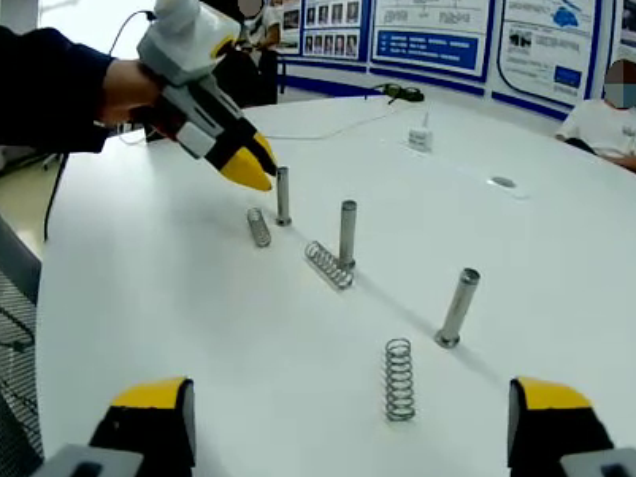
sensor-to-pixel (514, 2) distance:
1.5 meters
sensor-to-pixel (368, 217) distance:
0.3 meters
sensor-to-pixel (376, 26) distance:
2.5 meters
sensor-to-pixel (481, 94) distance:
2.0 meters
sensor-to-pixel (617, 341) distance:
0.2 meters
sensor-to-pixel (521, 81) distance:
1.7 meters
